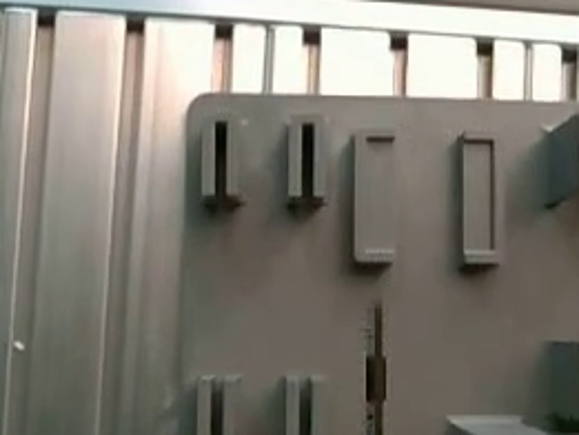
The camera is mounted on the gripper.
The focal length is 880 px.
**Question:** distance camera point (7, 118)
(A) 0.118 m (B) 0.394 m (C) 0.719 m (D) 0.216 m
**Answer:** B

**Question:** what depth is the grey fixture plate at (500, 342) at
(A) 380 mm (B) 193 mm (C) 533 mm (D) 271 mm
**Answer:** A

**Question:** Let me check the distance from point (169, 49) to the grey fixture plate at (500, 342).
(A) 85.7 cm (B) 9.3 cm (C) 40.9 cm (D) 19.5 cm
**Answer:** D

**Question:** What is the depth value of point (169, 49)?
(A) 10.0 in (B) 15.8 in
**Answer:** B

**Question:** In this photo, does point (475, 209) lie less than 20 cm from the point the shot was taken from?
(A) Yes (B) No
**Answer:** B

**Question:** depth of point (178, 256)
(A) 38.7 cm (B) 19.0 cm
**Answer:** A

